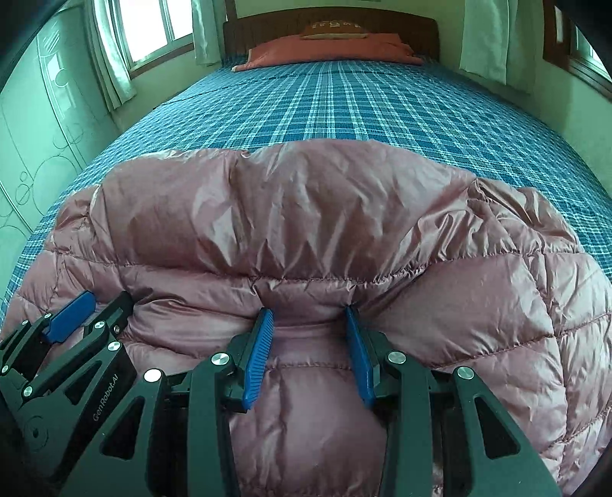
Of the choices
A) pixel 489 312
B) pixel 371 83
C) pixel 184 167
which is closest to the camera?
pixel 489 312

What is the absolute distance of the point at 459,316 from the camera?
0.321 ft

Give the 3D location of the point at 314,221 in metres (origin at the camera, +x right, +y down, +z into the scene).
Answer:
(0.003, -0.017, 0.117)

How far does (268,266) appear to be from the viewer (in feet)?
0.386

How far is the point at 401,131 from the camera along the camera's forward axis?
0.254 m

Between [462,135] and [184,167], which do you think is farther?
[462,135]

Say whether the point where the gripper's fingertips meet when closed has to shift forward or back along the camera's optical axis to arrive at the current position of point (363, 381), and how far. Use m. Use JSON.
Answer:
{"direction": "back", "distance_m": 0.058}

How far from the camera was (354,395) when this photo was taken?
0.089 meters

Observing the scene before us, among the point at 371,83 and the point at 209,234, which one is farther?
the point at 371,83

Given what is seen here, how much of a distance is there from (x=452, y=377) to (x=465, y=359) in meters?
0.043

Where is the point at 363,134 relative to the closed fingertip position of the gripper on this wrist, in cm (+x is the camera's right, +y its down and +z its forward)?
(6.5, -18.2, 12.4)

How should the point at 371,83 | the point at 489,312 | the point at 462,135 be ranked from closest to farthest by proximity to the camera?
1. the point at 489,312
2. the point at 462,135
3. the point at 371,83

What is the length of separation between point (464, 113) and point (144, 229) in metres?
0.514

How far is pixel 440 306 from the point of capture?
104 millimetres

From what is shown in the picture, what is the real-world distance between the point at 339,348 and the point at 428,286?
5.7 centimetres

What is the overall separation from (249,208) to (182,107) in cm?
63.6

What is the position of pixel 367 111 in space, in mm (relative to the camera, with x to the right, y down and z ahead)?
(92, -222, 306)

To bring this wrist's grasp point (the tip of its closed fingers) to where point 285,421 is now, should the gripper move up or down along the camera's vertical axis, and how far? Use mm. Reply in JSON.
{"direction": "down", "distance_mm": 34}

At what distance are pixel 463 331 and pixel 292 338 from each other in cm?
8.7

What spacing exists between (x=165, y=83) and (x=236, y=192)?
1.915 meters

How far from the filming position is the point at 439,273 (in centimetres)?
11.5

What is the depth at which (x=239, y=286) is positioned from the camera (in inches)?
4.60

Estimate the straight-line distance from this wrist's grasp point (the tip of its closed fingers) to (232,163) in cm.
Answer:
10.4

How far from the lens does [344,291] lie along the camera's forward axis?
0.115 meters

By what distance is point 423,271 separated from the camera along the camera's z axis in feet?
0.387

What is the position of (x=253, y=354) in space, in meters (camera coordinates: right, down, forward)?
(-0.021, 0.037, 0.081)
